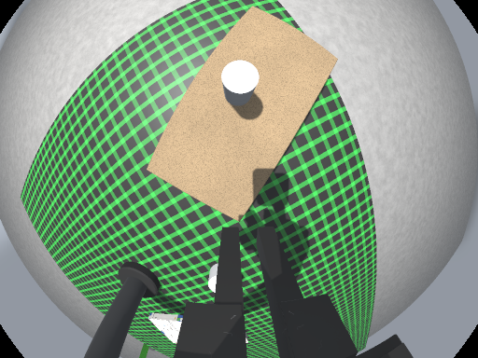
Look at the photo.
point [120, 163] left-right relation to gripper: Left.
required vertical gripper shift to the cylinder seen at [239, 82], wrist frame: 11 centimetres up.
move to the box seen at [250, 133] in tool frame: 1 centimetre to the right; 7 centimetres up; 6 centimetres forward.
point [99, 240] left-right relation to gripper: Left.
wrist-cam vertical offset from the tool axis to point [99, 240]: 11 centimetres down.
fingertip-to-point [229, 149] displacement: 1 centimetre to the left; 6 centimetres up; 6 centimetres forward.
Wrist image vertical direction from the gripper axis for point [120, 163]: Up.
